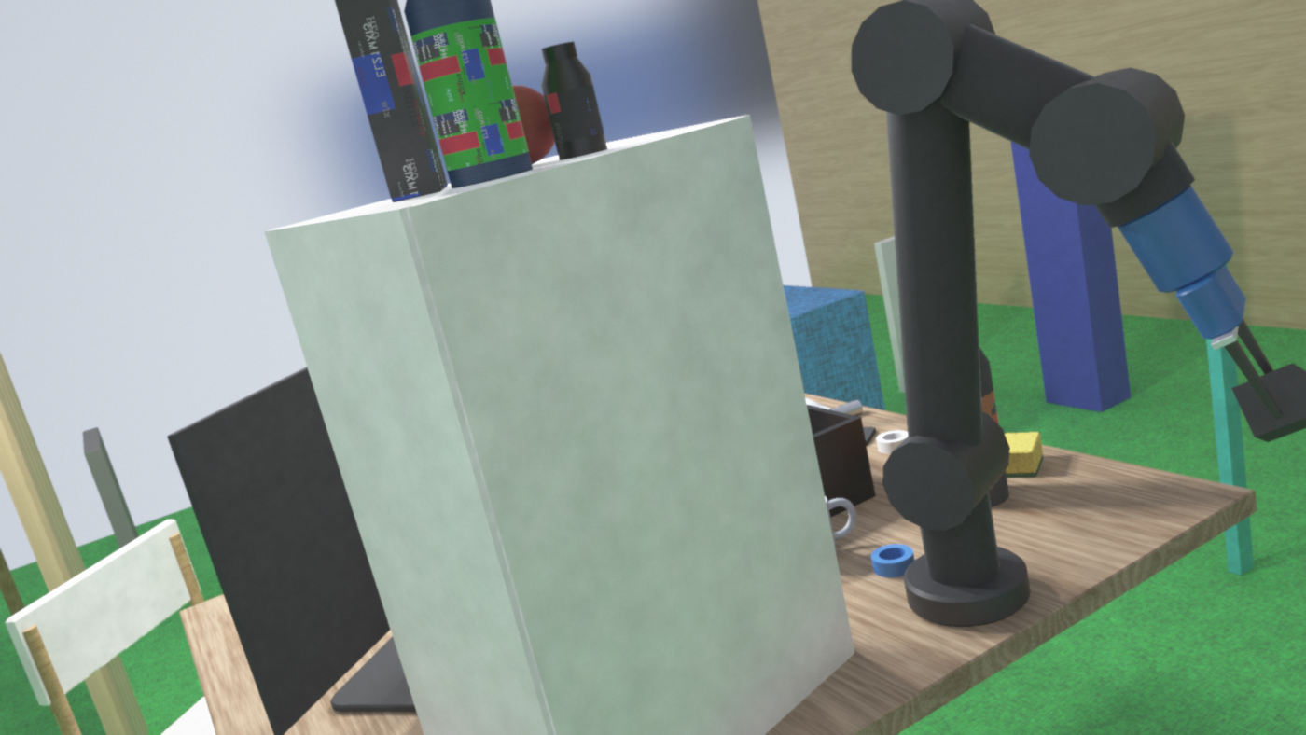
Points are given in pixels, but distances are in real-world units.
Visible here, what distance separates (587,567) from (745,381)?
0.792 feet

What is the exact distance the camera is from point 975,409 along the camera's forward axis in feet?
3.509

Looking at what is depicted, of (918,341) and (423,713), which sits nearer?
(423,713)

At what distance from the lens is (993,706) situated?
2.376m

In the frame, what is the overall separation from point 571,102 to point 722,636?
19.63 inches

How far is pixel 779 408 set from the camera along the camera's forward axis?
100.5cm

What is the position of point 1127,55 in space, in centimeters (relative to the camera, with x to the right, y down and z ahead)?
(208.5, -137.2, 458.2)

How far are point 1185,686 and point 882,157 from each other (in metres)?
4.320

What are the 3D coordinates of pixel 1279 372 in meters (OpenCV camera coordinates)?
(0.536, 0.004, 0.893)

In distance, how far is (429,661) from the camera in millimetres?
927

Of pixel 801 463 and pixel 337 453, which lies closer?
pixel 337 453

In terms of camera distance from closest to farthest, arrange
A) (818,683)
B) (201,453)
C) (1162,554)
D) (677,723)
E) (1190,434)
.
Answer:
(677,723) < (201,453) < (818,683) < (1162,554) < (1190,434)

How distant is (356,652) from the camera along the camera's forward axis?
1164mm

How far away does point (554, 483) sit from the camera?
2.669 ft

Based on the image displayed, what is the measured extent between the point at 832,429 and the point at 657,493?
1.918 feet

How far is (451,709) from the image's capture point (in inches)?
36.58

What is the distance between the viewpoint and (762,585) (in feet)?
3.258
